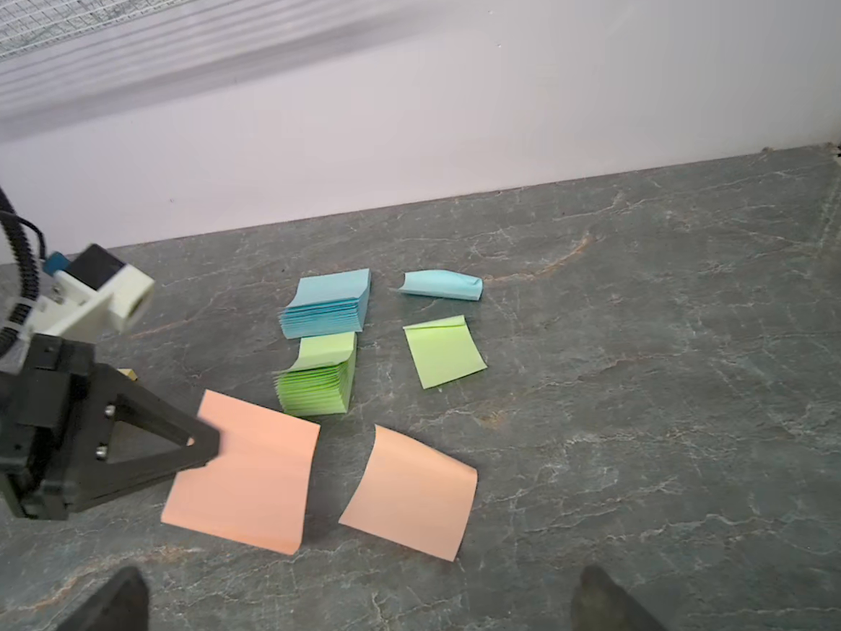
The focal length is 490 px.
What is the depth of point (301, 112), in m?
0.555
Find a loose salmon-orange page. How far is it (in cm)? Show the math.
Pixel: (407, 494)
Endpoints: (363, 476), (469, 514)
Size in pixels = √((469 - 363)² + (514 - 476)²) = 113 px
Physical size ≈ 7.3 cm
Distance from the camera = focal length · physical size / size in pixels = 490 · 7.3 / 113 = 31.7 cm
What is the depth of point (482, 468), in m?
0.320
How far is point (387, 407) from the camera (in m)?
0.376
